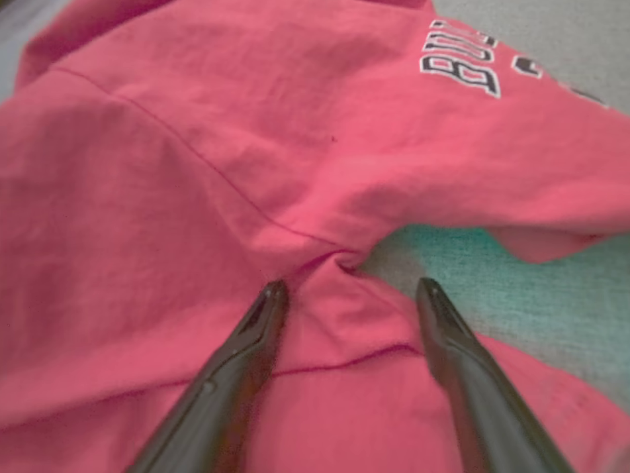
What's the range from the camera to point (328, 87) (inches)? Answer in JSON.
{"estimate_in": 4.4}
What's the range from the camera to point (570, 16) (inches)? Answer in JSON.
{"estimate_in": 6.5}
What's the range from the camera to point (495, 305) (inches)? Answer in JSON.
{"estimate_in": 3.6}
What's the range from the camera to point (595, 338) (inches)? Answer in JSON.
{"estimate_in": 3.2}
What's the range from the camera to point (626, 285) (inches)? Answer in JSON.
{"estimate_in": 3.4}
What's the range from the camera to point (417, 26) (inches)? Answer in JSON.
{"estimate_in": 4.5}
